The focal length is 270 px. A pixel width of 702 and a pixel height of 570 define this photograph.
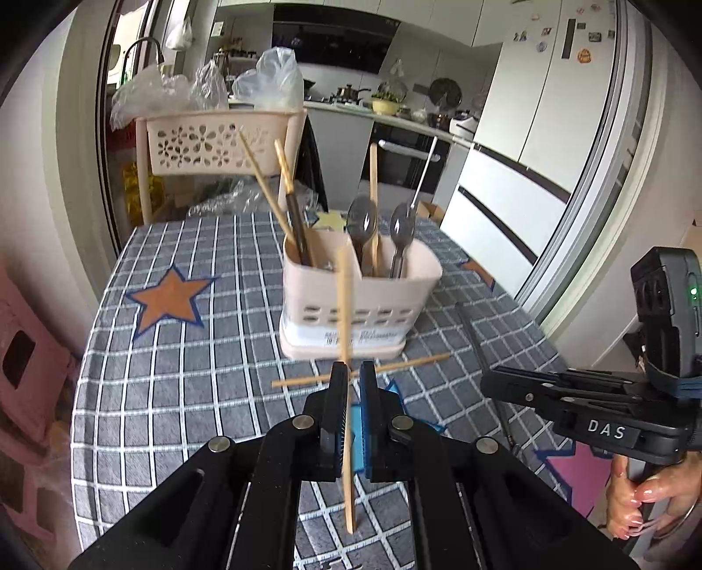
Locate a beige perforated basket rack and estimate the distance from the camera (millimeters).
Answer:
[211, 140], 432 millimeters

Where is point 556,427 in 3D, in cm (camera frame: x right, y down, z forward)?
(10.0, 6.3, 9.5)

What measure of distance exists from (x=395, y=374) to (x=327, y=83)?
2.252 meters

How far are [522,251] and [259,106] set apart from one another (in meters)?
1.035

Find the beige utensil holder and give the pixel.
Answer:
(360, 303)

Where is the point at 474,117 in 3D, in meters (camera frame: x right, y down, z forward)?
(0.888, -1.353, 1.525)

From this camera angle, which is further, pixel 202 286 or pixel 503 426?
pixel 202 286

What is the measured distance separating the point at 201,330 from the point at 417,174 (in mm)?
1926

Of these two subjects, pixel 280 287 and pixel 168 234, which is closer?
pixel 280 287

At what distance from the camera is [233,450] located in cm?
6.7

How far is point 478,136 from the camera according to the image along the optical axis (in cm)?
119.2

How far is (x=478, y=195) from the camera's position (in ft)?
4.034

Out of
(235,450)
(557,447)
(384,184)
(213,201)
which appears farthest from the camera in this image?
(384,184)

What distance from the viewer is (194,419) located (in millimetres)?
221

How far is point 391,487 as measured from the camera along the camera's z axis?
215mm

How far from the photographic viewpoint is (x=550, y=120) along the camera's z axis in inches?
26.71

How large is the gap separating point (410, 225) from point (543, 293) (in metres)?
0.680

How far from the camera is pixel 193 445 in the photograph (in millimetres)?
200

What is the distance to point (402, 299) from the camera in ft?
0.875
